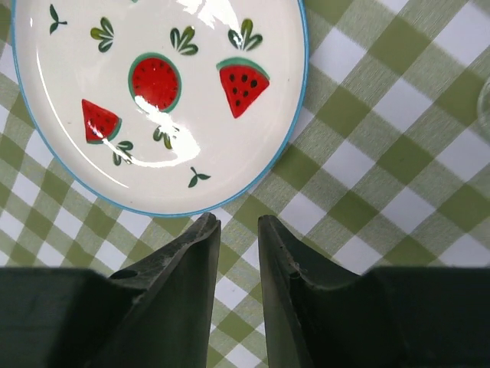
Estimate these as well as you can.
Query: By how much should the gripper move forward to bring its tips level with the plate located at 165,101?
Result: About 94mm
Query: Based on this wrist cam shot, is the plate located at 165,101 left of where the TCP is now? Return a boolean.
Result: True
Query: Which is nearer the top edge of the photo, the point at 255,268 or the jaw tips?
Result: The jaw tips
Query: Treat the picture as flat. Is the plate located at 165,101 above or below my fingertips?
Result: Above
